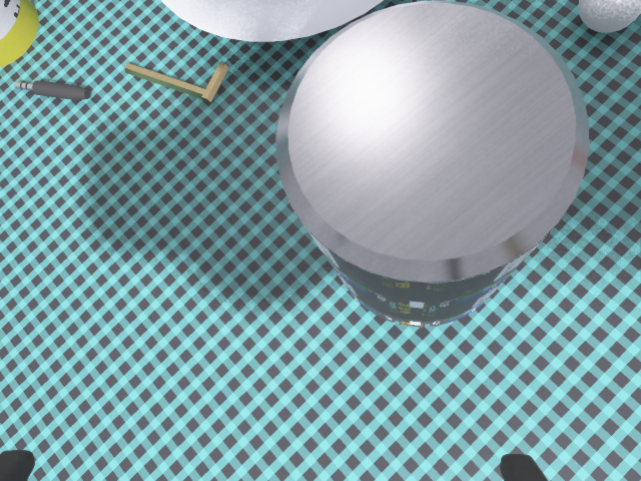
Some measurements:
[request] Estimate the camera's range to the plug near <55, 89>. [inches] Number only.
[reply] 10.7
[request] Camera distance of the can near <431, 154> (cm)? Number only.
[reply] 12.0
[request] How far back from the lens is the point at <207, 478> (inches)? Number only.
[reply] 8.5
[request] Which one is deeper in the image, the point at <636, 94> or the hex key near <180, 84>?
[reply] hex key near <180, 84>
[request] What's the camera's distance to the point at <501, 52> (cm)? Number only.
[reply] 12.3
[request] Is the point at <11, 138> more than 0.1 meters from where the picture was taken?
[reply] yes
